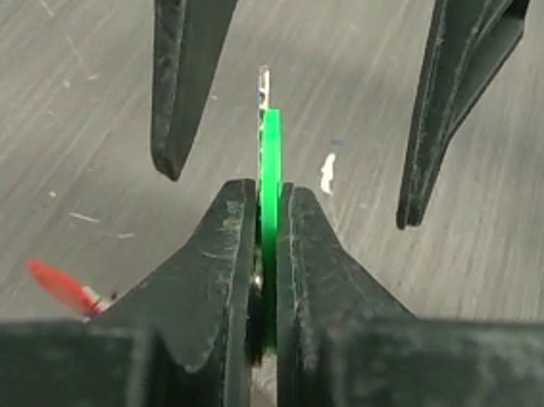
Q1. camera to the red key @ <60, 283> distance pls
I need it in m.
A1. 0.408

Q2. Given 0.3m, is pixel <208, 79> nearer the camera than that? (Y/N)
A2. Y

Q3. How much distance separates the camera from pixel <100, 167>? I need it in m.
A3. 0.454

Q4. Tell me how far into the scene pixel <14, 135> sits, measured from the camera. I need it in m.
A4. 0.459

